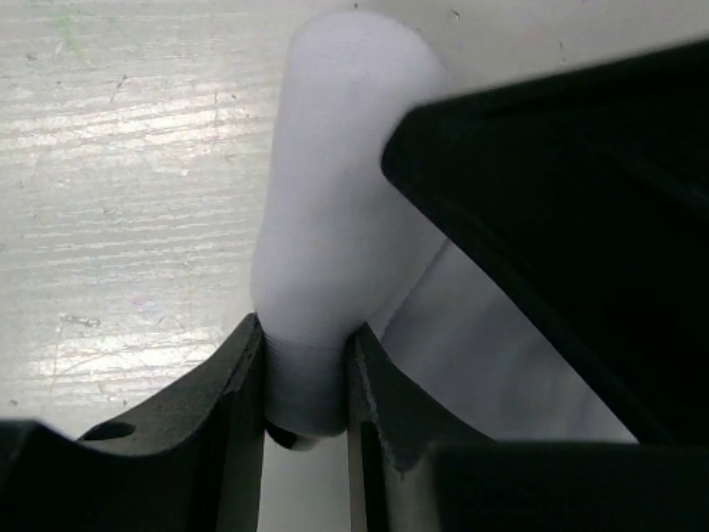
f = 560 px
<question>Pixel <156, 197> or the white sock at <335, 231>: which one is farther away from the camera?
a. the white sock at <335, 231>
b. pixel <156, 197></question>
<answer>b.</answer>
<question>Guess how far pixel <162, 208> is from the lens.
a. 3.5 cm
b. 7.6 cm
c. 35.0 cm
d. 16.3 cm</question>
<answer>d.</answer>
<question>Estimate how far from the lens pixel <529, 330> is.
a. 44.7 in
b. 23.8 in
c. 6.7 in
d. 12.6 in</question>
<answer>c.</answer>
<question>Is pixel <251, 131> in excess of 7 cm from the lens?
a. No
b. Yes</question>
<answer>b.</answer>
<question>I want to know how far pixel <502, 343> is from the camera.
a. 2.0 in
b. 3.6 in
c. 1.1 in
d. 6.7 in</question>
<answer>d.</answer>
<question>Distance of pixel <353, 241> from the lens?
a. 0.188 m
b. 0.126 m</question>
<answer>b.</answer>
